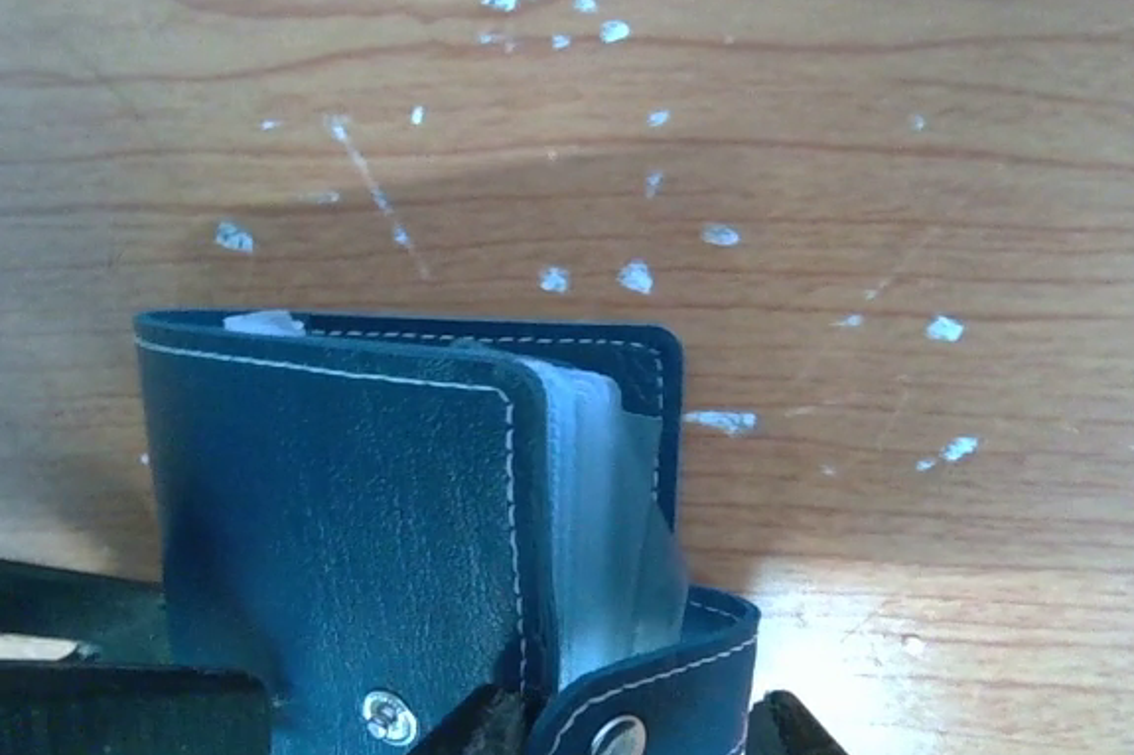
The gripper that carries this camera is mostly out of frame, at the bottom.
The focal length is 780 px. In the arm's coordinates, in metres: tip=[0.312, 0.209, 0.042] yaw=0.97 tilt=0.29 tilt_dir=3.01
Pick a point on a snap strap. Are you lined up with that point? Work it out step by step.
Snap strap: pixel (661, 677)
Going straight down, the gripper lands at: (642, 720)
Offset right in the image ≈ 0.003 m
Offset up in the image ≈ 0.006 m
Image right, in the arm's axes = (cos(yaw), sin(yaw)) = (cos(0.97), sin(0.97)) = (0.565, 0.825)
Image up, in the arm's axes = (-sin(yaw), cos(yaw)) = (-0.825, 0.565)
Move = offset right × image right + offset up × image up = 0.003 × (0.565, 0.825) + 0.006 × (-0.825, 0.565) = (-0.003, 0.006) m
New position = tip + move = (0.312, 0.209) + (-0.003, 0.006) = (0.309, 0.215) m
Length of the move = √((-0.003)² + 0.006²) = 0.007 m
Lined up (within 0.02 m)? 0.007 < 0.02, so yes
